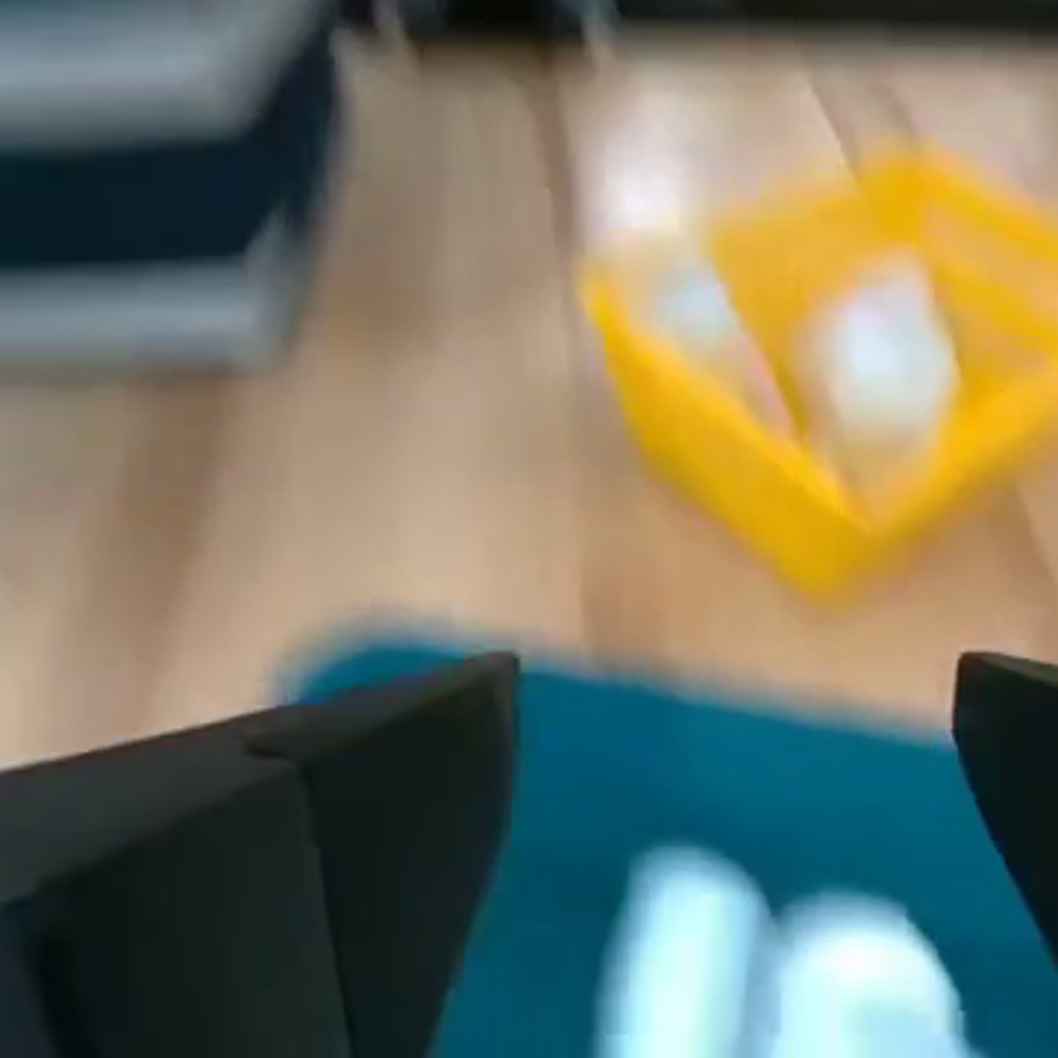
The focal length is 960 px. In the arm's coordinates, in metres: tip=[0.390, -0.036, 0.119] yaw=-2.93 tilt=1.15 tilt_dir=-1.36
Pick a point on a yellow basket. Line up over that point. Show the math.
Yellow basket: pixel (1053, 310)
Going straight down, the gripper lands at: (711, 1054)
Offset right in the picture: about 0.118 m
Offset up in the picture: about 0.209 m
Picture right, in the arm's axes = (cos(yaw), sin(yaw)) = (cos(-2.93), sin(-2.93)) = (-0.978, -0.210)
Picture up, in the arm's axes = (-sin(yaw), cos(yaw)) = (0.210, -0.978)
Move = offset right * picture right + offset up * picture up = 0.118 * (-0.978, -0.210) + 0.209 * (0.210, -0.978) = (-0.072, -0.229) m
New position = tip + move = (0.390, -0.036) + (-0.072, -0.229) = (0.318, -0.265) m
Length of the move = sqrt((-0.072)^2 + (-0.229)^2) = 0.240 m
Lined up before moving (within 0.02 m)? 0.240 >= 0.02, so no
